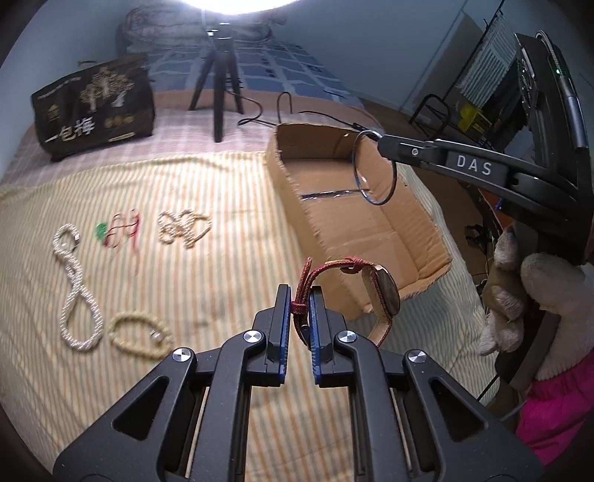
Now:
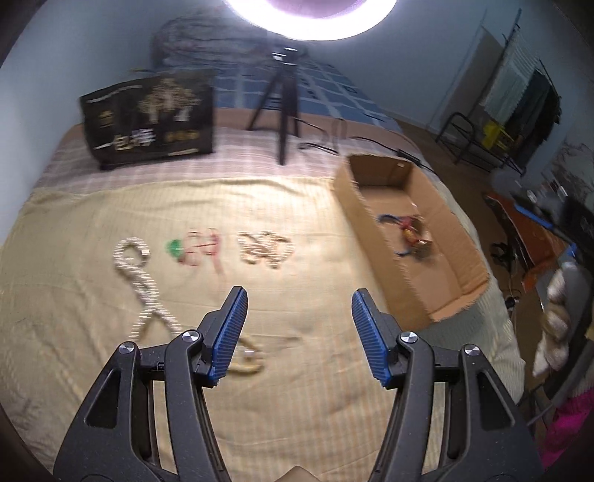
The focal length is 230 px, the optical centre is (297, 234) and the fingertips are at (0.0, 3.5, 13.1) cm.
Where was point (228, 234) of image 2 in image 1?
[149, 215]
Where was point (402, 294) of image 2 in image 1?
[328, 276]
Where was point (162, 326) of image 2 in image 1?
[86, 308]
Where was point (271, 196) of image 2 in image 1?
[198, 174]
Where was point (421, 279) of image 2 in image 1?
[364, 259]
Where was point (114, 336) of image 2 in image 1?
[49, 320]
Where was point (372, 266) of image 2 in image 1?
[300, 244]
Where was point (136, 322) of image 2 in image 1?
[65, 305]
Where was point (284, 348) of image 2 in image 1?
[192, 334]
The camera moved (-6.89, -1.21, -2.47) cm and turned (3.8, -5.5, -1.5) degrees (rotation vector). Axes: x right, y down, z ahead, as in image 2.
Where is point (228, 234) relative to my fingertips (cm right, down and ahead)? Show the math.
Same point in image 1: (149, 215)
Lens distortion: too large to triangulate
Depth by eye ≈ 27.4 cm
Right of the camera ≈ -8.5 cm
Down from the camera ≈ 0.0 cm
From the fingertips = (right, down, depth) − fingertips = (-8.5, 0.0, 27.4) − (0.0, 3.5, 13.1) = (-8.5, -3.5, 14.3) cm
Would closing now pinch that exact spot? no
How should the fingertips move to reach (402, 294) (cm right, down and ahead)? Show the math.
Same point in image 1: (328, 276)
Lens distortion: too large to triangulate
Depth by eye ≈ 22.9 cm
Right of the camera ≈ 11.5 cm
Down from the camera ≈ 6.6 cm
From the fingertips = (right, down, depth) − fingertips = (11.5, 6.6, 22.9) − (0.0, 3.5, 13.1) = (11.5, 3.1, 9.8) cm
Would closing now pinch that exact spot? no
